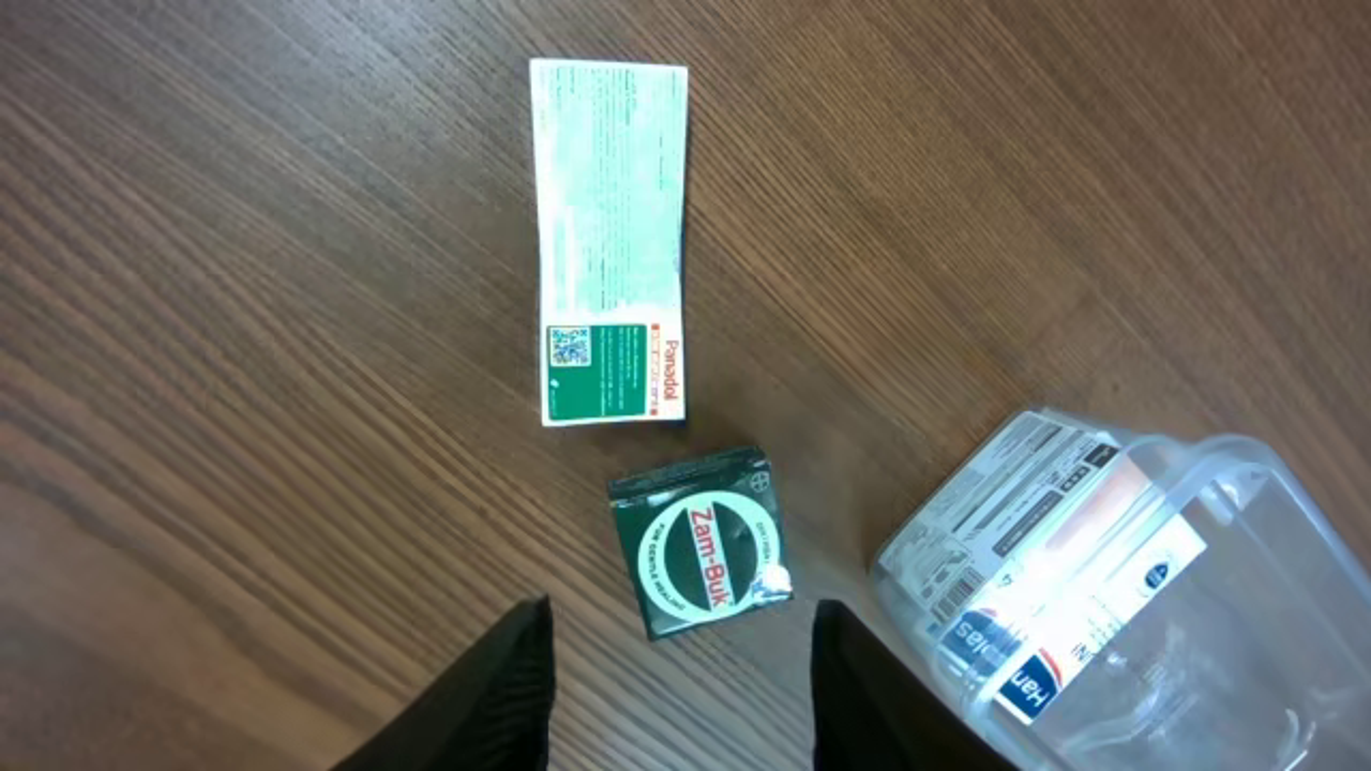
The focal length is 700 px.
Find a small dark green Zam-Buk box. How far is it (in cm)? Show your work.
Pixel: (697, 512)
Edges: (626, 563), (779, 518)
Span in pixels = √((779 − 626)² + (563 − 518)²) = 159 px
Actual span ≈ 6.0 cm
Distance from the camera = focal length × actual span / span in pixels = 700 × 6.0 / 159 = 26.4 cm
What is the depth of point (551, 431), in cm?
27.1
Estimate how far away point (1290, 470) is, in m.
0.344
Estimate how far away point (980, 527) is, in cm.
26.8
